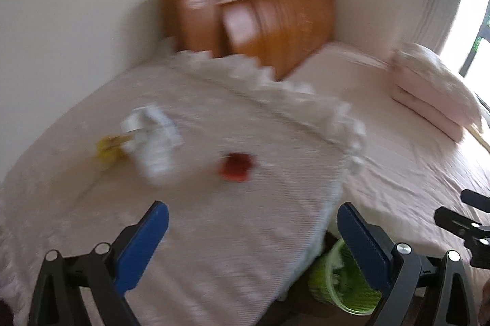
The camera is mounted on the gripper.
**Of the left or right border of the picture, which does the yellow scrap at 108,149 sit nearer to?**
left

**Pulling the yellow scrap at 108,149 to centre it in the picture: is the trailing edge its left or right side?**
left

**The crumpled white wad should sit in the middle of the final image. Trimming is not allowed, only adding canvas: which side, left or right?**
left

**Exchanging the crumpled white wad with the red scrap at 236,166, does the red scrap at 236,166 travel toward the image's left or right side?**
left

